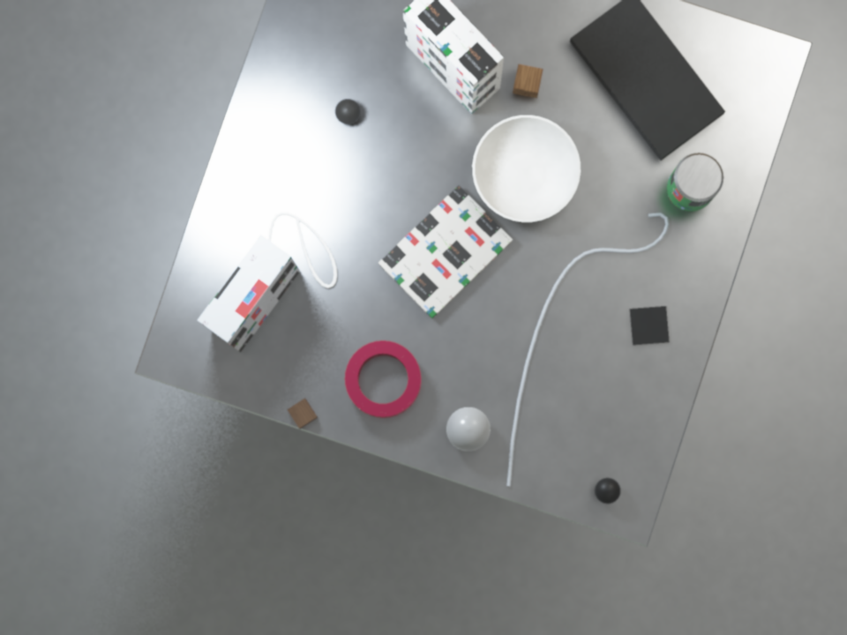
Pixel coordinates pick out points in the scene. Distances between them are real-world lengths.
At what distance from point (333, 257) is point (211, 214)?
0.200m

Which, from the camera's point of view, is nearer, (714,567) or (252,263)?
(252,263)

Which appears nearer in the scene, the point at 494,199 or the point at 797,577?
the point at 494,199

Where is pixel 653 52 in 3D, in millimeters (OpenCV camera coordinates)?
(354, -408, 3174)

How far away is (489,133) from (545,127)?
89 millimetres

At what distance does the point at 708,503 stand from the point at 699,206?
100.0 centimetres

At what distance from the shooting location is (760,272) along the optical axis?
400.7 cm

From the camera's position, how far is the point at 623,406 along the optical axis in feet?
10.335

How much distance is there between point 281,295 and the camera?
10.370 ft

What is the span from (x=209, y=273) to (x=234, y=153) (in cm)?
19.1

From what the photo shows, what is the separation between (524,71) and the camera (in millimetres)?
3160

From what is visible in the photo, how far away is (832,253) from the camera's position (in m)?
4.009

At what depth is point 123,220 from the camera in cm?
403.2

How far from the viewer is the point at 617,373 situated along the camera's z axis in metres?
3.155

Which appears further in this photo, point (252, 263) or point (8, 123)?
point (8, 123)

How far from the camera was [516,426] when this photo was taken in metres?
3.145

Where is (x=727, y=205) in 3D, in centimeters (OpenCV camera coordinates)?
(46.9, -17.2, 317.7)
